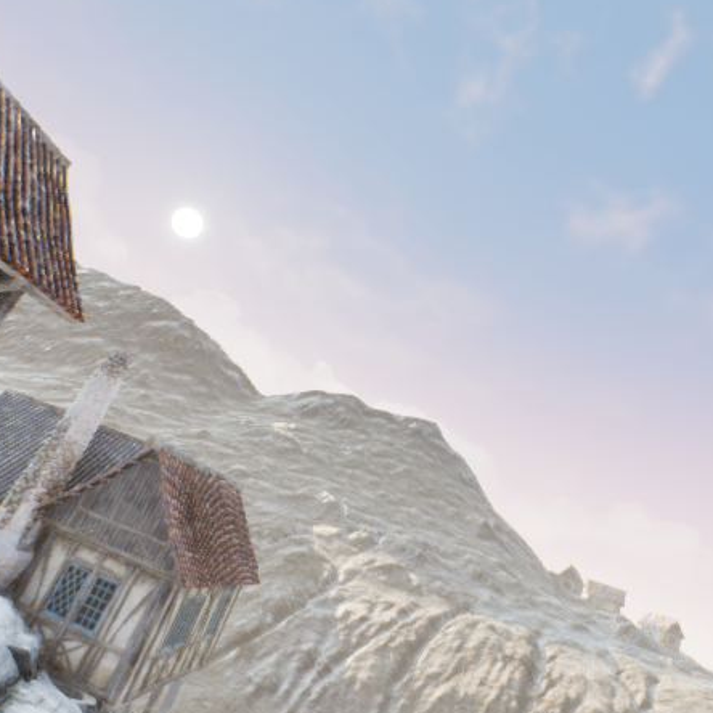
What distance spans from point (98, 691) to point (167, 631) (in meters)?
1.91

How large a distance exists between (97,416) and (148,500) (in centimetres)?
306

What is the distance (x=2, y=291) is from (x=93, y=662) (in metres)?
10.1

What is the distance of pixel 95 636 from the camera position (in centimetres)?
1333

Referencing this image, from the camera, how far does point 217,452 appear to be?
258 feet

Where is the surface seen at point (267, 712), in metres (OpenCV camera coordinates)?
(-5.57, 22.89, 33.04)

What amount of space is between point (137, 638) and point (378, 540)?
5910cm

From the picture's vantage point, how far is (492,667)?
42024 millimetres

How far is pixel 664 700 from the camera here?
140 feet

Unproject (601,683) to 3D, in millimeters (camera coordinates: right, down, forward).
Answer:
(21355, 28396, 42645)

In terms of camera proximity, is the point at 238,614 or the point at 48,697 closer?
the point at 48,697

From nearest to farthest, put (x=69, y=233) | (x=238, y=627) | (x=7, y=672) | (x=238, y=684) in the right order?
(x=69, y=233)
(x=7, y=672)
(x=238, y=684)
(x=238, y=627)

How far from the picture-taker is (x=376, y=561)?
60789 mm

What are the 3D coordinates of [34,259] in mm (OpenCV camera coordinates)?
(-4900, -1473, 8289)

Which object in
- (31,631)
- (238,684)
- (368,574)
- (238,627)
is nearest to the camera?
(31,631)

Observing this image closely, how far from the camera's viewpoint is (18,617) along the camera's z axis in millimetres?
12967

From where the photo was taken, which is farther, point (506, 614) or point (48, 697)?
point (506, 614)

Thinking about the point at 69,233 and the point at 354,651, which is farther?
the point at 354,651

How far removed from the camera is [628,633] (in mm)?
66596

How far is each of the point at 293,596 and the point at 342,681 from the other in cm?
1097

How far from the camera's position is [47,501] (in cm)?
1436

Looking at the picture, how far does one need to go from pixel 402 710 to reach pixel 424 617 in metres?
13.6

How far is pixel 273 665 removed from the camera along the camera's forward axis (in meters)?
36.5
